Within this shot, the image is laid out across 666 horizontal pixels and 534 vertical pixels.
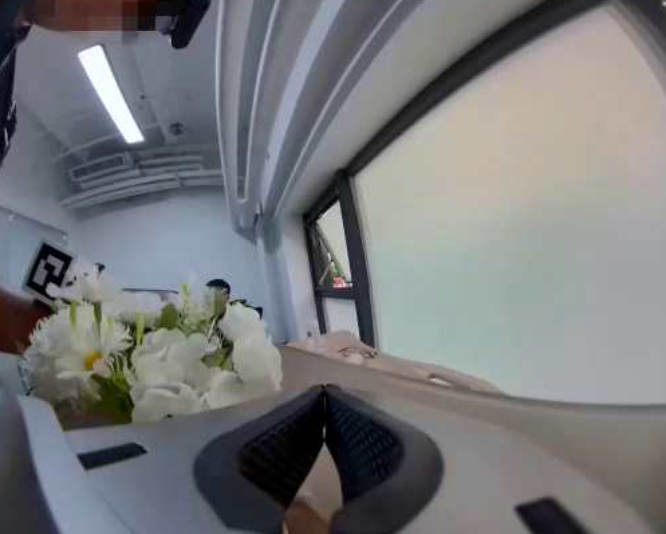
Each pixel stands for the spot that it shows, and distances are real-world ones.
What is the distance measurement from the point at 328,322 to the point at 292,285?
1.810 ft

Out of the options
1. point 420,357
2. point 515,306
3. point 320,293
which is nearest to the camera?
point 515,306

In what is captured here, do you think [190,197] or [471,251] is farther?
[190,197]

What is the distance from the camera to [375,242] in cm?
124.7

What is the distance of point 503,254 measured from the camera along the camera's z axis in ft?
1.920

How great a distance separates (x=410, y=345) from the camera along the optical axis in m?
1.042

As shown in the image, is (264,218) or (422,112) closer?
(422,112)

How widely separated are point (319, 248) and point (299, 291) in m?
0.496

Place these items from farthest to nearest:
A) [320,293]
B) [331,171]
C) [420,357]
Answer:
[320,293] > [331,171] > [420,357]

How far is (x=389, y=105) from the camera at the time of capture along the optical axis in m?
0.780

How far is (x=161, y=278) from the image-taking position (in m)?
2.205

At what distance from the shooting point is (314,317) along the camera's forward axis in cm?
208.6

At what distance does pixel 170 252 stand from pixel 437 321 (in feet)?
10.088

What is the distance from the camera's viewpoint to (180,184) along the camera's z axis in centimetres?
229.5

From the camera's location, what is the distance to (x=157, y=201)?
2299 millimetres

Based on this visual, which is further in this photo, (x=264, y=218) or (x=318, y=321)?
(x=264, y=218)

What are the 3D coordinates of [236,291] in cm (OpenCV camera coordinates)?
(-132.2, 32.6, 259.5)

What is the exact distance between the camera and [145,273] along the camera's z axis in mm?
2117

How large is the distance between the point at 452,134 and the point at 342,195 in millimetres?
803

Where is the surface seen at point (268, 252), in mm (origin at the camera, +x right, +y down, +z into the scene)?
(-841, -191, 2586)

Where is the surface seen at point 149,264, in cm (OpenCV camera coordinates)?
(-245.0, -7.8, 215.7)

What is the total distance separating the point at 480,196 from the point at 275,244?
7.520 ft

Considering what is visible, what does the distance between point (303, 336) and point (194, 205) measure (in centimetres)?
236.6
